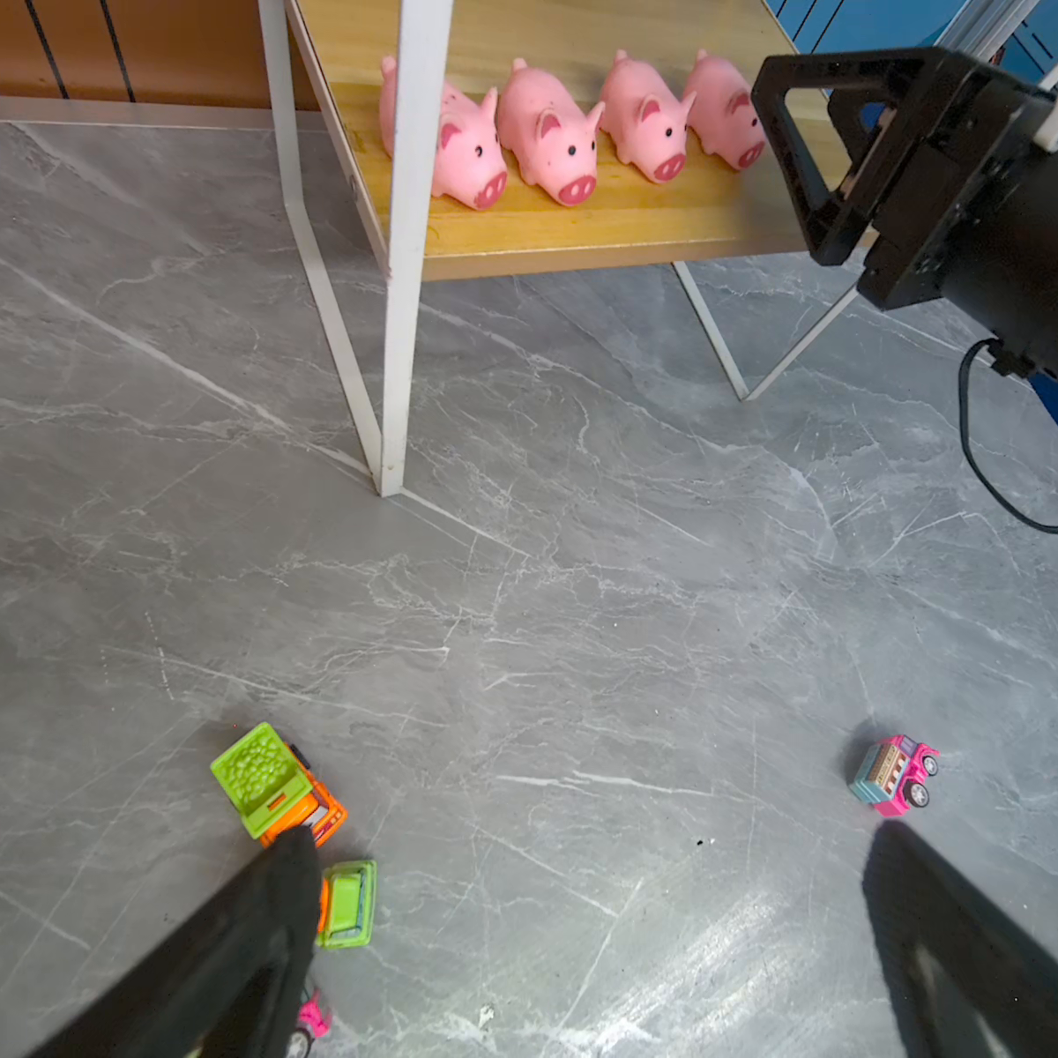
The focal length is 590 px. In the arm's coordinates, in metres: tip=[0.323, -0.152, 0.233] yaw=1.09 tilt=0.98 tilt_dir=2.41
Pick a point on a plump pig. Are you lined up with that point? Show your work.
Plump pig: pixel (546, 130)
Where the gripper would land if lowered straight down: (428, 848)
Gap right in the picture: about -0.007 m, after correcting for the viewing angle (in raw pixels, the point is right of the landing spot)
Gap up in the picture: about 0.219 m
Picture right, in the arm's axes = (cos(yaw), sin(yaw)) = (cos(1.09), sin(1.09)) = (0.462, 0.887)
Picture up, in the arm's axes = (-sin(yaw), cos(yaw)) = (-0.887, 0.462)
Move = gap right * picture right + gap up * picture up = -0.007 * (0.462, 0.887) + 0.219 * (-0.887, 0.462) = (-0.197, 0.095) m
New position = tip + move = (0.323, -0.152) + (-0.197, 0.095) = (0.126, -0.057) m
Length of the move = sqrt((-0.197)^2 + 0.095^2) = 0.219 m
Lined up (within 0.02 m)? 0.219 >= 0.02, so no
